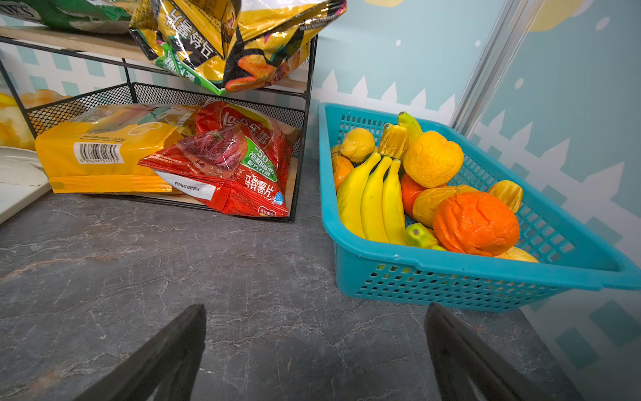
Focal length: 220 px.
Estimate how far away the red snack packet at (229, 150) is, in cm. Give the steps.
Physical size: about 14.1 cm
Opposite edges: (206, 205), (248, 108)
Size in the image = sqrt((248 - 206)^2 + (205 - 108)^2) = 106 px
Depth = focal length * physical size / size in the image = 220 * 14.1 / 106 = 29.3 cm
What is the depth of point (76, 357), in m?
0.163
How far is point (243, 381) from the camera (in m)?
0.168
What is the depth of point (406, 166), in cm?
30.1
